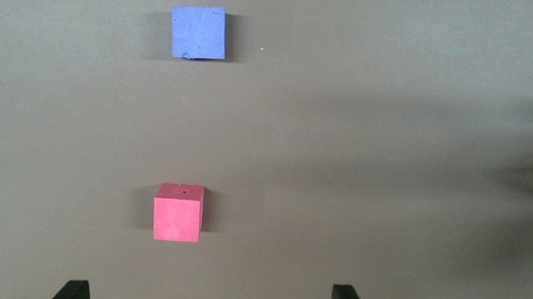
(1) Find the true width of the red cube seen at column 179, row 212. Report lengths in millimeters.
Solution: 65 millimeters
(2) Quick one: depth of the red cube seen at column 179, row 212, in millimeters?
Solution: 535 millimeters
